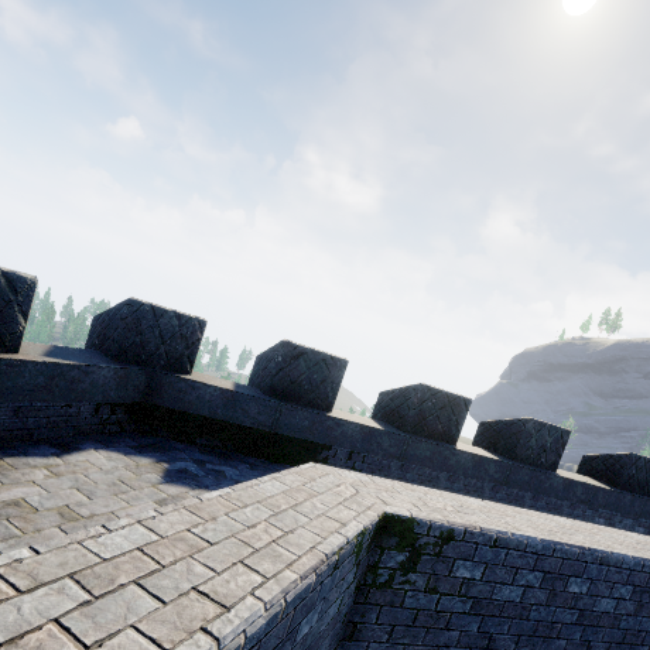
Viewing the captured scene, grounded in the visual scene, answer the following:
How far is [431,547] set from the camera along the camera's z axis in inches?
162

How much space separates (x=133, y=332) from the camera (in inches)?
262

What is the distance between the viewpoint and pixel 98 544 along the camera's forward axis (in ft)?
6.58

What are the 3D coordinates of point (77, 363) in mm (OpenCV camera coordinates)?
(-3168, 527, 5578)

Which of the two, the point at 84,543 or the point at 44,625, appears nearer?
the point at 44,625

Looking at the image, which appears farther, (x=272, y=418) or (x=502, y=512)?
(x=272, y=418)

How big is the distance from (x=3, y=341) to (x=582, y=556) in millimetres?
6817

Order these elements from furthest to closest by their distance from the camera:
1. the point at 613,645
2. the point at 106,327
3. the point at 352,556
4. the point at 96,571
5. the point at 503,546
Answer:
the point at 106,327, the point at 613,645, the point at 503,546, the point at 352,556, the point at 96,571

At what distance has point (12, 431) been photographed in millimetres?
4984

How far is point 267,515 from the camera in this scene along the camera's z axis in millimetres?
2976

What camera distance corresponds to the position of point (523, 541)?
178 inches

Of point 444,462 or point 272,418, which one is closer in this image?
point 272,418

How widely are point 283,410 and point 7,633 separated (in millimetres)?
6357

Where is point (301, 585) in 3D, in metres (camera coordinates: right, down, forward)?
(-0.13, 1.44, 2.32)

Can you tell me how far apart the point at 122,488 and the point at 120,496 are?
18 cm

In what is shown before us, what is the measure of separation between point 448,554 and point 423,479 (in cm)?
482

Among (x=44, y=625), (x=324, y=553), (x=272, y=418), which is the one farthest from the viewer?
(x=272, y=418)

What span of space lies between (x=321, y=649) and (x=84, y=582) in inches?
89.6

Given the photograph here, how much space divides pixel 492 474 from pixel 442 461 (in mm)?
1326

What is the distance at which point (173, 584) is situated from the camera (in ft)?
6.23

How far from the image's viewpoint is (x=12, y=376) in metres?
4.83

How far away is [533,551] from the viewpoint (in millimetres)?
4580

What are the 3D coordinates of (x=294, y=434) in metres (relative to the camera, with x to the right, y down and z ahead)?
(-0.55, 1.98, 7.79)
